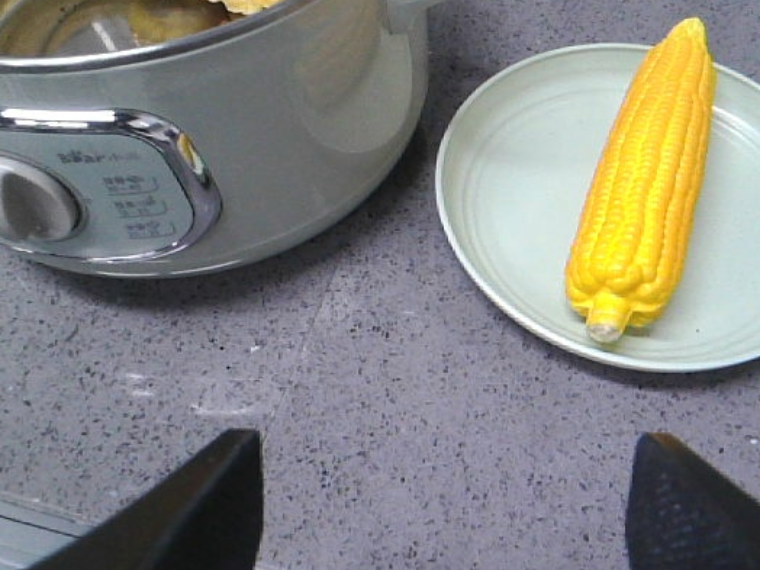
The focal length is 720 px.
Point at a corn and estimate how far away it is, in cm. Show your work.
Location: (624, 266)
Opposite edges: (597, 165), (697, 195)
Size in the image = sqrt((697 - 597)^2 + (195 - 165)^2) = 104 px
Physical size ≈ 4.6 cm
Depth = focal length * physical size / size in the image = 720 * 4.6 / 104 = 31.8 cm
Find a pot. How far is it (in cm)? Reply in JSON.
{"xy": [170, 138], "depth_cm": 24.8}
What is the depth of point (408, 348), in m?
0.328
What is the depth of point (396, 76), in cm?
31.1
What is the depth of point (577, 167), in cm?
38.0
